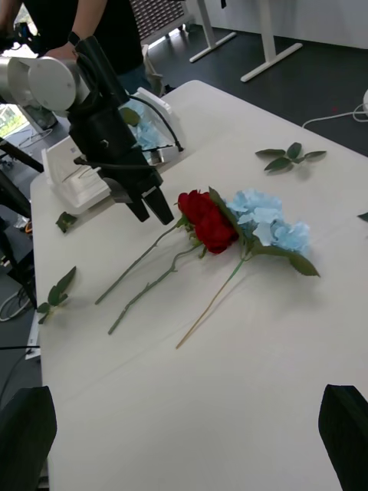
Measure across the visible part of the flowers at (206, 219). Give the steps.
Physical span ≈ 13.2 cm
Edge pixels: (189, 193), (226, 249)
Apparent span = √((226 − 189)² + (249 − 193)²) = 67 px
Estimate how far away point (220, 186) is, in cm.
67.1
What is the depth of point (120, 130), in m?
0.46
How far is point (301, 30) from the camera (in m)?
2.37
